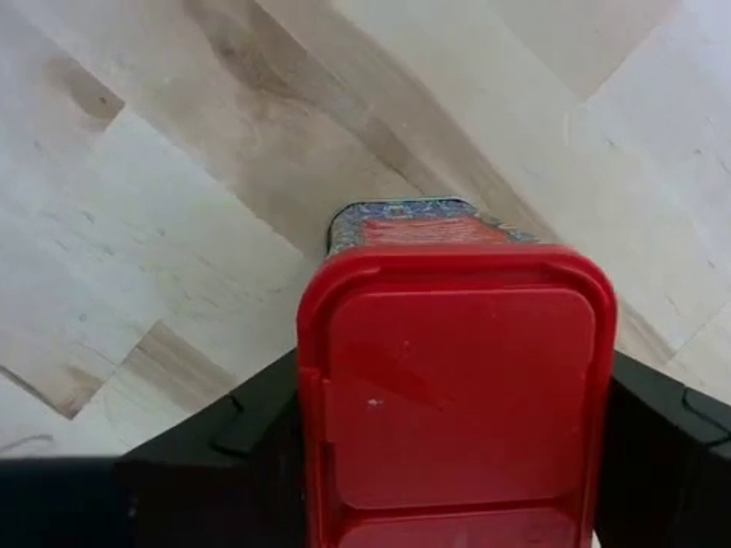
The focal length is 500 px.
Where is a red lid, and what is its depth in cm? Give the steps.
Pixel: (456, 334)
Endpoints: (300, 396), (605, 396)
Apparent span = 605 - 300 = 305 px
True span ≈ 4.6 cm
Distance from the camera = focal length * true span / apparent span = 500 * 4.6 / 305 = 7.5 cm
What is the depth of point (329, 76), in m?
0.138
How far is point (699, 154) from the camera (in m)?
0.151
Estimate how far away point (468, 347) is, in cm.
7.1
